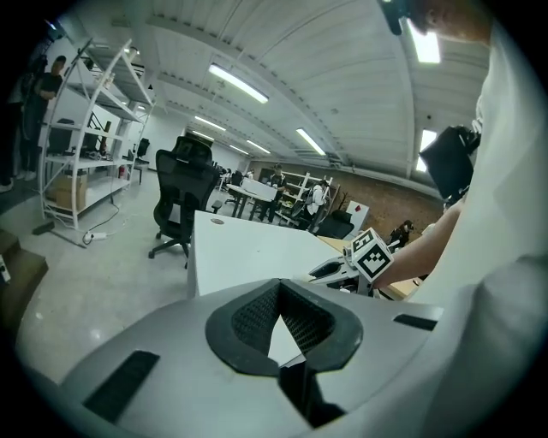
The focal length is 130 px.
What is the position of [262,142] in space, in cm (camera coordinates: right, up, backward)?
(-64.1, 319.7, -510.2)

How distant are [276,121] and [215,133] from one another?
3.179m

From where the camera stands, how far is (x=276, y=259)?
1.379 ft

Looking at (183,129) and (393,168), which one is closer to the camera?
(393,168)

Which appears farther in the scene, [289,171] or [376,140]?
[289,171]

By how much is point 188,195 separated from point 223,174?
516.0 cm

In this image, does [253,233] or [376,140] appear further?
[376,140]

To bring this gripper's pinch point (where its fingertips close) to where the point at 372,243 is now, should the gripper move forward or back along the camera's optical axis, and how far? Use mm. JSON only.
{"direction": "forward", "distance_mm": 96}

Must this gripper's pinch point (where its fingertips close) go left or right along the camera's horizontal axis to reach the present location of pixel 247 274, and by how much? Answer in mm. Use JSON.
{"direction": "left", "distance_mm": 80}

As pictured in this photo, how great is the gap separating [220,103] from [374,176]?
4.903 metres

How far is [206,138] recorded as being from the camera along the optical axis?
4.909m

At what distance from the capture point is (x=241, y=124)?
13.603 ft

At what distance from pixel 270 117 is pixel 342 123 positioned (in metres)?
2.063

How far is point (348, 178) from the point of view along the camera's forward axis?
394.9 centimetres

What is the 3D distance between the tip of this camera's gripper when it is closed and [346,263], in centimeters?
23.0

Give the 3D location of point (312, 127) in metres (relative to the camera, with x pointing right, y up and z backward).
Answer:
(0.908, 2.351, -2.934)

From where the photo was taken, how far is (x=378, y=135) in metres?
2.011

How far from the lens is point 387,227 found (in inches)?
117.02

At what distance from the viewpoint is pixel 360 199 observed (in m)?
3.632

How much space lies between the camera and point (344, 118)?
6.868 ft

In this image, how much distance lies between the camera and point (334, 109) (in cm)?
196.6

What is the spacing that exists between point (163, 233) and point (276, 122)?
400.3 cm

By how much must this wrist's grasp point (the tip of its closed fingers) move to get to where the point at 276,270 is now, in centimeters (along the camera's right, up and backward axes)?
(-1.1, -10.2, -24.4)

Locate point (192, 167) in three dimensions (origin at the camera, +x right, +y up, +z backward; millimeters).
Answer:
(-579, 337, -757)

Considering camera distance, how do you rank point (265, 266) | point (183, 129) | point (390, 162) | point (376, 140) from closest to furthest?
point (265, 266)
point (376, 140)
point (390, 162)
point (183, 129)

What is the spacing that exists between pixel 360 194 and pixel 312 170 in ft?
7.065

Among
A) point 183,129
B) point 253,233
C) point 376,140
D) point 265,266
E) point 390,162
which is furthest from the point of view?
point 183,129
